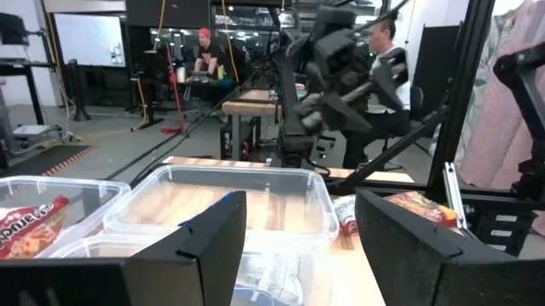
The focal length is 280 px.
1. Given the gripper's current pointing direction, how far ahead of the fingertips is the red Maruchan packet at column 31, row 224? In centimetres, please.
About 13.3 cm along the axis.
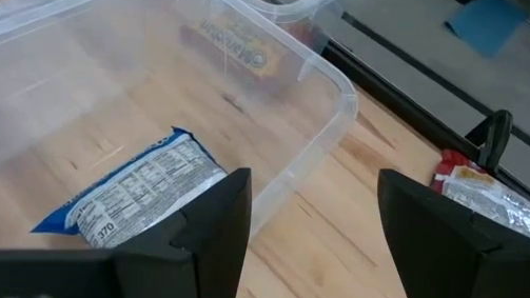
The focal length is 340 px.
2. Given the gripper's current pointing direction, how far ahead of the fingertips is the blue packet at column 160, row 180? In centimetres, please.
About 12.3 cm along the axis.
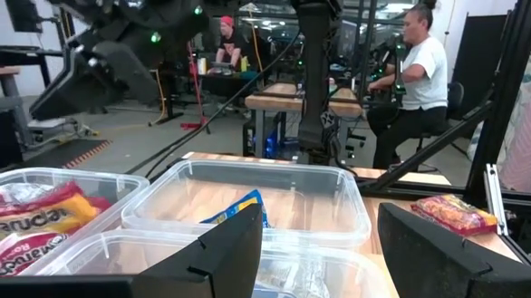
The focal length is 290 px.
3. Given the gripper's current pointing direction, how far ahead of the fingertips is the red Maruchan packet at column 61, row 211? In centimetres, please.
About 15.1 cm along the axis.
